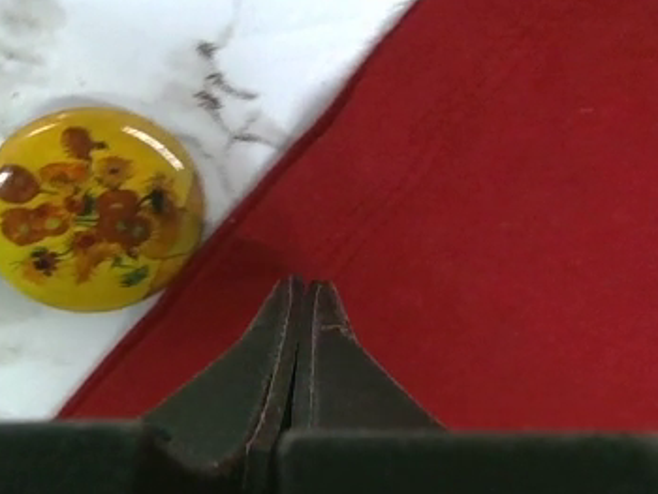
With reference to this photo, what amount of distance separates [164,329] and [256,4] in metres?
0.071

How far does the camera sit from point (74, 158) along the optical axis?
141mm

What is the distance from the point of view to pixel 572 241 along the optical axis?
6.91 inches

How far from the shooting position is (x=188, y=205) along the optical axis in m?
0.151

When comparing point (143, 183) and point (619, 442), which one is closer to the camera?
point (619, 442)

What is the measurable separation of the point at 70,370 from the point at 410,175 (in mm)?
86

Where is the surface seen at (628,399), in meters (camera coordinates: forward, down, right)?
(0.196, 0.040, 0.079)

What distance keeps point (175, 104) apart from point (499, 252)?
8.1 centimetres

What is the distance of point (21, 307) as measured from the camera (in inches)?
6.12

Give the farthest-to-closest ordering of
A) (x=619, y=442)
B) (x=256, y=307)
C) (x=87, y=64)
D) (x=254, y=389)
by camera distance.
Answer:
1. (x=256, y=307)
2. (x=87, y=64)
3. (x=254, y=389)
4. (x=619, y=442)

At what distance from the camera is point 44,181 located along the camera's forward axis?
141 mm

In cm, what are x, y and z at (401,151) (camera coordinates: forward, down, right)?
(15.8, -2.1, 1.6)

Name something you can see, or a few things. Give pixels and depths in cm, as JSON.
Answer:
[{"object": "brooch", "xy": [89, 207], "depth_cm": 14.4}]

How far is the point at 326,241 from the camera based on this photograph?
161 millimetres

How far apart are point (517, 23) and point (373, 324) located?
0.243 feet

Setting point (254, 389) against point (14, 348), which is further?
point (14, 348)

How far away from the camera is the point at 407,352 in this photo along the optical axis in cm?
17.6

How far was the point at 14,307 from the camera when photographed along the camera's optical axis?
0.155 m
